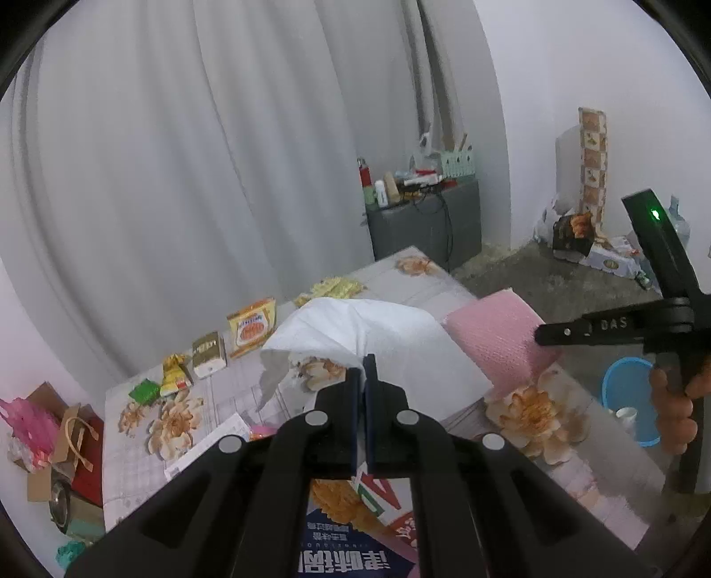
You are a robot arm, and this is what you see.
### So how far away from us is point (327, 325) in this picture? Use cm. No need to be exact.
I'd estimate 14 cm.

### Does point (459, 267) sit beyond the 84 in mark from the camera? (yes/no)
no

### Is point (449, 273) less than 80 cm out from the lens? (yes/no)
no

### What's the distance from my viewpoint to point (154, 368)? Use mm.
Close to 428 mm.

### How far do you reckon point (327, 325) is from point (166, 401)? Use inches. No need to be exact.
About 16 in.

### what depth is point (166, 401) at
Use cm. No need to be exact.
I'd estimate 34 cm.

